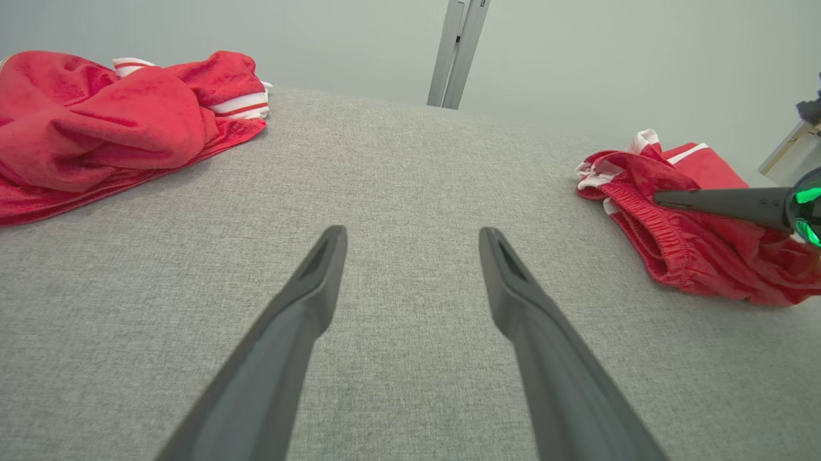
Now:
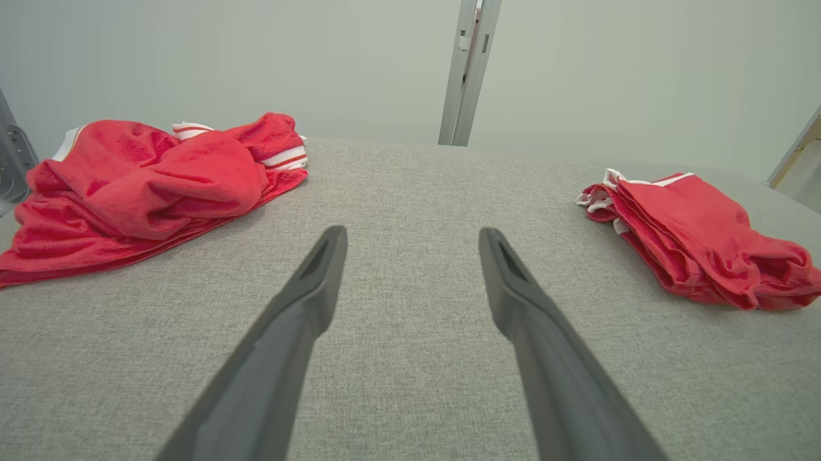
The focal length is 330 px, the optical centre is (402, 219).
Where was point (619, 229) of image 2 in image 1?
[609, 209]
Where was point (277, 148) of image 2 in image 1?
[230, 92]
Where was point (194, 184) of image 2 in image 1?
[114, 126]
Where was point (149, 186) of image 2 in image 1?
[55, 126]
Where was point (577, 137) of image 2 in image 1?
[573, 109]
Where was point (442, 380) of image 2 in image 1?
[394, 372]
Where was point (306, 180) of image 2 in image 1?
[264, 133]
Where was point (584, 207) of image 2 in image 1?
[575, 183]
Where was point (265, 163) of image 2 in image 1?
[215, 109]
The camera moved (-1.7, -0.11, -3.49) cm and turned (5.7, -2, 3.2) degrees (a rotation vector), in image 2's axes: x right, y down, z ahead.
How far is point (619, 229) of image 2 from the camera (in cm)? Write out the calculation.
Same point in image 1: (609, 209)
Lens distortion: small
Without the rotation = (609, 209) rotated by (-5.7, 2, -3.2) degrees = (625, 230)
Parallax in x = 625 - 619 = 6 px, too small to triangulate
Depth ~ 31.0 cm
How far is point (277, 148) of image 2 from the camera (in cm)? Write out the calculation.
Same point in image 1: (230, 92)
Lens distortion: small
Without the rotation = (230, 92) rotated by (-5.7, 2, -3.2) degrees = (244, 139)
Parallax in x = 244 - 277 = -33 px
Pixels from centre = 244 - 402 = -158 px
Depth = (focal length * move right - pixels from centre * move ahead) / parallax = (330 * (-1.7) - (-158) * (-3.49)) / (-33) = (-561 - 551.42) / (-33) = -1112.42 / (-33) = 33.7 cm
